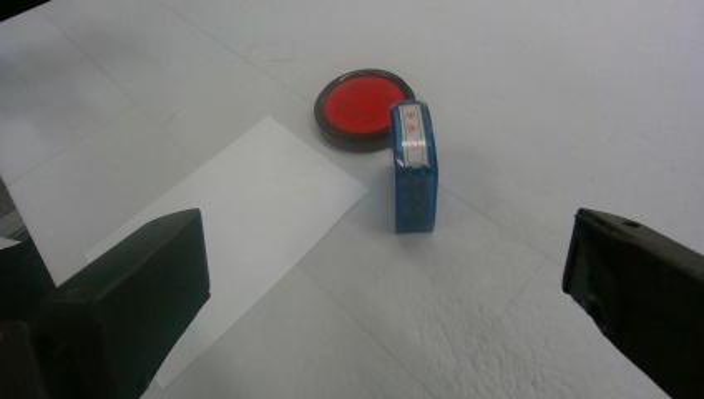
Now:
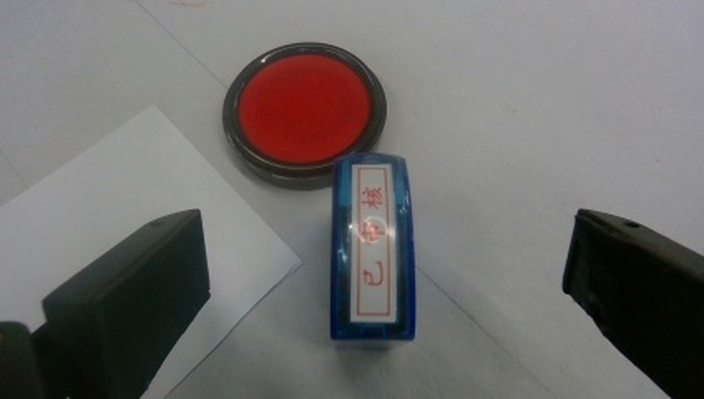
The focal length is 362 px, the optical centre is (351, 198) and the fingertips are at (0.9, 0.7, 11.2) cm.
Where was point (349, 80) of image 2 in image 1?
[391, 88]
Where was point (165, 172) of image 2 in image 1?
[279, 151]
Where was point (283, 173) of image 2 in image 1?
[354, 140]
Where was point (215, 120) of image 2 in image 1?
[307, 120]
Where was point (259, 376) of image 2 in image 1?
[351, 252]
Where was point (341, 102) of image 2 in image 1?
[387, 99]
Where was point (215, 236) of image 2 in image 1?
[314, 182]
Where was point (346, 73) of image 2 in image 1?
[389, 84]
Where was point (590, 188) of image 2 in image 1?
[559, 137]
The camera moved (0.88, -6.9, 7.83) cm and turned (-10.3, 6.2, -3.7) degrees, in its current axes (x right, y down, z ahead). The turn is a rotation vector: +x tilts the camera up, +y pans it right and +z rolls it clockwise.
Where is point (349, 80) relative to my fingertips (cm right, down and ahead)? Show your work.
Match in image 1: (391, 88)
Lens distortion: small
Without the rotation = (391, 88) rotated by (10.3, -6.2, 3.7) degrees = (363, 15)
Disparity in y = 15 − 80 = -65 px
Pixels from centre = 15 − 198 = -183 px
Depth = (focal length × move down − pixels from centre × move ahead) ÷ disparity = (362 × (-6.9) − (-183) × 7.83) ÷ (-65) = (-2497.8 − (-1432.89)) ÷ (-65) = -1064.91 ÷ (-65) = 16.4 cm
Right of the camera = (x − centre x) × depth ÷ focal length = (349 − 351) × 16.4 ÷ 362 = -0.1 cm
Down from the camera = (y − centre y) × depth ÷ focal length = (80 − 198) × 16.4 ÷ 362 = -5.3 cm
From the fingertips = (right, down, depth) − fingertips = (-0.1, -5.3, 16.4) − (0.9, 0.7, 11.2) = (-1.0, -6.0, 5.2) cm
Between the fingers? no
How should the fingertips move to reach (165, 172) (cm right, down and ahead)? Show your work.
Match in image 1: (279, 151)
Lens distortion: small
Without the rotation = (279, 151) rotated by (10.3, -6.2, 3.7) degrees = (239, 74)
Disparity in y = 74 − 172 = -98 px
Pixels from centre = 74 − 198 = -124 px
Depth = (focal length × move down − pixels from centre × move ahead) ÷ disparity = (362 × (-6.9) − (-124) × 7.83) ÷ (-98) = (-2497.8 − (-970.92)) ÷ (-98) = -1526.88 ÷ (-98) = 15.6 cm
Right of the camera = (x − centre x) × depth ÷ focal length = (165 − 351) × 15.6 ÷ 362 = -8.0 cm
Down from the camera = (y − centre y) × depth ÷ focal length = (172 − 198) × 15.6 ÷ 362 = -1.1 cm
From the fingertips = (right, down, depth) − fingertips = (-8.0, -1.1, 15.6) − (0.9, 0.7, 11.2) = (-8.9, -1.8, 4.4) cm
Between the fingers? no
